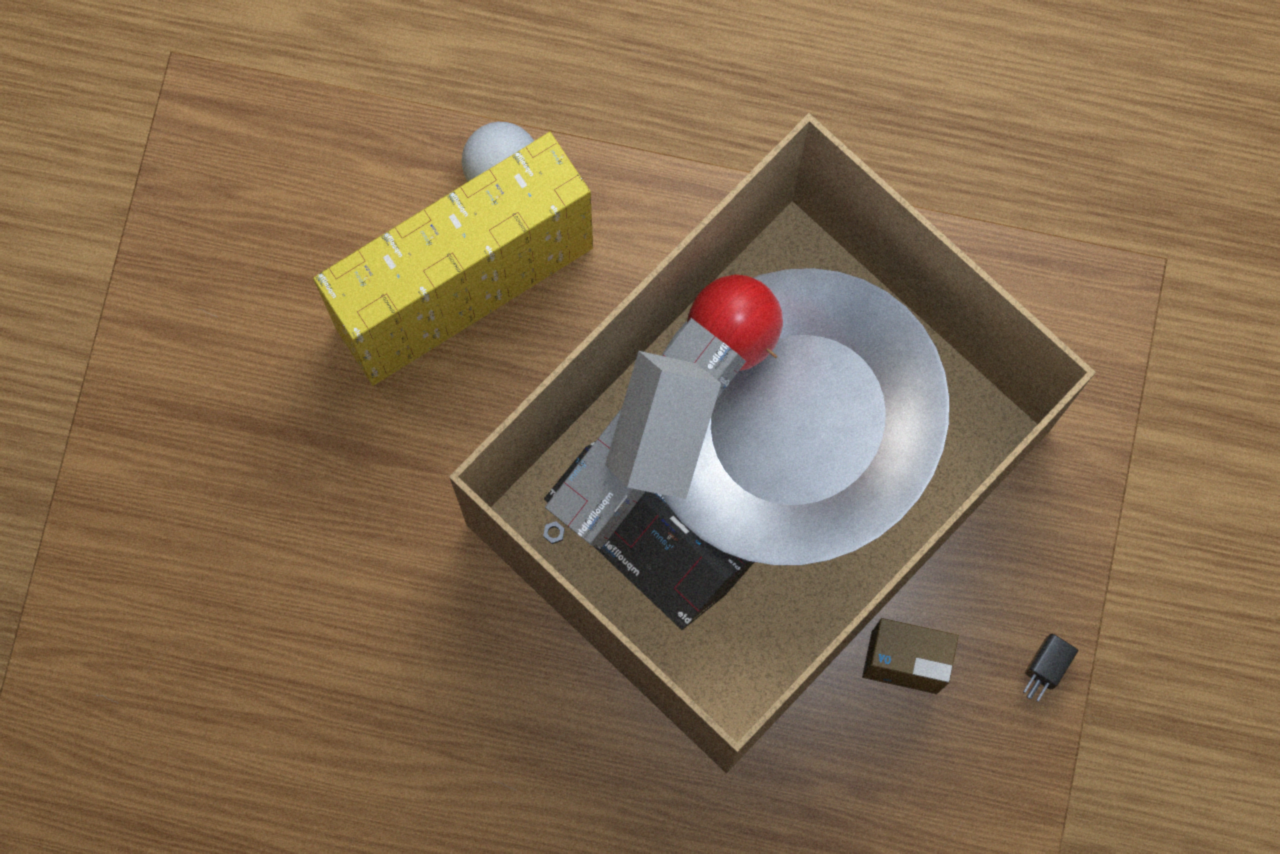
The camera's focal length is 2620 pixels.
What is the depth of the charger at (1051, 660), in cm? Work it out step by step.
Physical size ~ 5.8 cm
Endpoints: (1028, 698), (1064, 640)
Size in pixels = sqrt((1064 - 1028)**2 + (698 - 640)**2) = 68 px
Depth = focal length * physical size / size in pixels = 2620 * 5.8 / 68 = 223.5 cm
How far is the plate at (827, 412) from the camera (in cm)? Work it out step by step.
Physical size ~ 24.2 cm
Endpoints: (764, 562), (880, 289)
Size in pixels = sqrt((880 - 764)**2 + (562 - 289)**2) = 297 px
Depth = focal length * physical size / size in pixels = 2620 * 24.2 / 297 = 213.5 cm
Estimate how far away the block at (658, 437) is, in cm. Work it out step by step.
Physical size ~ 10.4 cm
Endpoints: (643, 490), (681, 360)
Size in pixels = sqrt((681 - 643)**2 + (490 - 360)**2) = 135 px
Depth = focal length * physical size / size in pixels = 2620 * 10.4 / 135 = 201.8 cm
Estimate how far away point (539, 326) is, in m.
2.237
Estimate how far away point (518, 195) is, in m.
2.085
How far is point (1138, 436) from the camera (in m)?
3.079
